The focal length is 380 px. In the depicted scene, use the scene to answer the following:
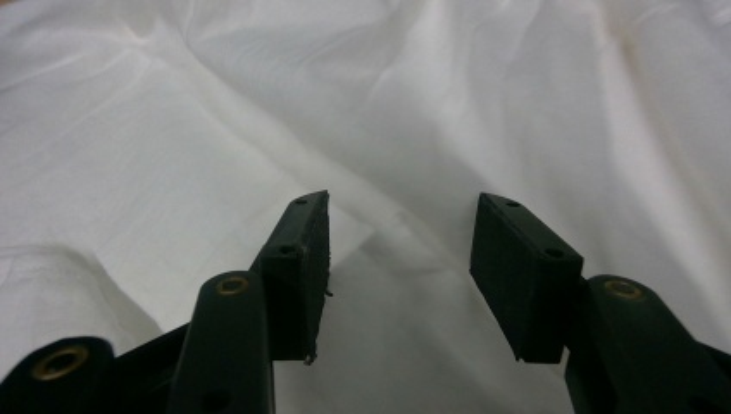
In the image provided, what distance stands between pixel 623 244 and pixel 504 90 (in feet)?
0.277

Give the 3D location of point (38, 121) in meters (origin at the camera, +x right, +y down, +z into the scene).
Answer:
(-0.165, -0.043, 0.189)

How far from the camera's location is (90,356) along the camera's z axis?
0.185 ft

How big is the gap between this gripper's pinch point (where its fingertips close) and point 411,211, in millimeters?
36

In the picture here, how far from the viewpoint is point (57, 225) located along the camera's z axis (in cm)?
15.6

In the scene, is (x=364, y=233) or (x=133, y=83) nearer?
(x=364, y=233)

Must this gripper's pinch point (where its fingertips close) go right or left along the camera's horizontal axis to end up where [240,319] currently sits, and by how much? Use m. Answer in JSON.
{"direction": "left", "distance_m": 0.029}

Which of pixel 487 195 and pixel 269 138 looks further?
pixel 269 138

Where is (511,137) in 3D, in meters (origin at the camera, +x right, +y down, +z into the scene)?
(0.064, -0.030, 0.163)

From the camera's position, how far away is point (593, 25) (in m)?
0.195

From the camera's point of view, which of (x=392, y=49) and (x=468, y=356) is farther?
(x=392, y=49)

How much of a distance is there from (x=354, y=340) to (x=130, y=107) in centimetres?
16.2

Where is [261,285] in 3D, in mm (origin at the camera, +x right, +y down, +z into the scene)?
(-19, 15, 70)

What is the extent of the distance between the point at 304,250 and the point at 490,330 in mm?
79

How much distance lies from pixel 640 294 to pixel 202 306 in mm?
78

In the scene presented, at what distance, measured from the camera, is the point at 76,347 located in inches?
2.29

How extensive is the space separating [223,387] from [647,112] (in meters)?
0.196

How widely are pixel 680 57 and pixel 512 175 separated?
4.41 inches

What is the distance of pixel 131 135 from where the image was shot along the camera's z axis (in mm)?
178

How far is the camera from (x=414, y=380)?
11.9 centimetres

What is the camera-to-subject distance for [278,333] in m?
0.077

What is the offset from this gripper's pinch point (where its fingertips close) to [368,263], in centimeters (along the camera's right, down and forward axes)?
(-0.8, 1.4, 2.6)

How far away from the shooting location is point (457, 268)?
135 mm

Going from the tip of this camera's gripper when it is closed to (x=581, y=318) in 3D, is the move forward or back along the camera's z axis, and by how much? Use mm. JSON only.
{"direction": "back", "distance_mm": 43}

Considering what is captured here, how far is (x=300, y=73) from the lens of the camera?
0.187m
